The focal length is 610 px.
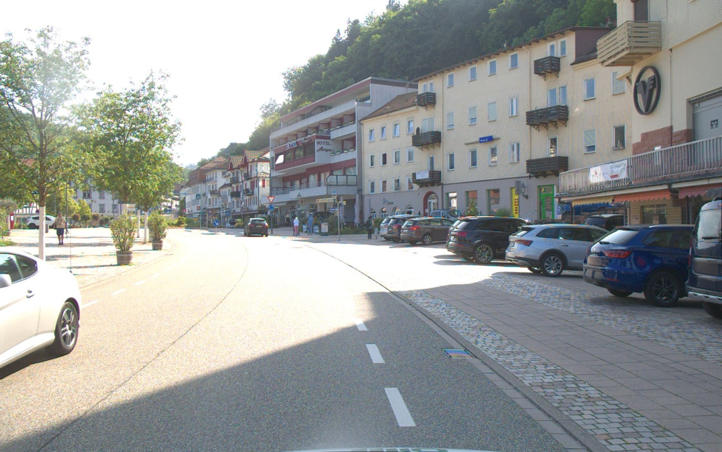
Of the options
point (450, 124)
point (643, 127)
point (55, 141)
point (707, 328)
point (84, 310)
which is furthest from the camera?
point (450, 124)

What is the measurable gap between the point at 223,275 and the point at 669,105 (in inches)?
680

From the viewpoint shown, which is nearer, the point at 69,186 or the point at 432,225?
the point at 69,186

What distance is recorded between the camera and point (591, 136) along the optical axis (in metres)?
44.7

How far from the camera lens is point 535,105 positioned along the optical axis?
1931 inches

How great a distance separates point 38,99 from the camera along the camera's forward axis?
1554 cm

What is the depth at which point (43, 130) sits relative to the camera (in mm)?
16008

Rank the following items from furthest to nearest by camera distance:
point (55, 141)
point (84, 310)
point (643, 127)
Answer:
point (643, 127), point (55, 141), point (84, 310)

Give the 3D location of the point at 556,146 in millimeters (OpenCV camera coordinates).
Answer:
(14741, -5637, 47215)

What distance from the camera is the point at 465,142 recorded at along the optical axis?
55.9 meters

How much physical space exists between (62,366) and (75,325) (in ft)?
2.89

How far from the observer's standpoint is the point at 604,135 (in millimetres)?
43662

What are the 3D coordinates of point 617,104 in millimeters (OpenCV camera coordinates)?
(17673, -7883, 42797)

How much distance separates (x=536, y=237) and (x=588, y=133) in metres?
30.2

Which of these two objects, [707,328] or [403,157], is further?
[403,157]

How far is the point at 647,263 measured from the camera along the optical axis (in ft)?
35.6

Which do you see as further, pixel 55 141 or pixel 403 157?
pixel 403 157

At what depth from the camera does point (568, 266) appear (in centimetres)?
1739

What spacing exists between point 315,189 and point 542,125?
32.6 m

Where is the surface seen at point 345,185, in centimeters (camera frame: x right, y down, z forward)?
(-252, -415, 7192)

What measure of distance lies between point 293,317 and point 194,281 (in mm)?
7293

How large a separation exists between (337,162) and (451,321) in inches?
2694

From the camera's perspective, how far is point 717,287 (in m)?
8.76
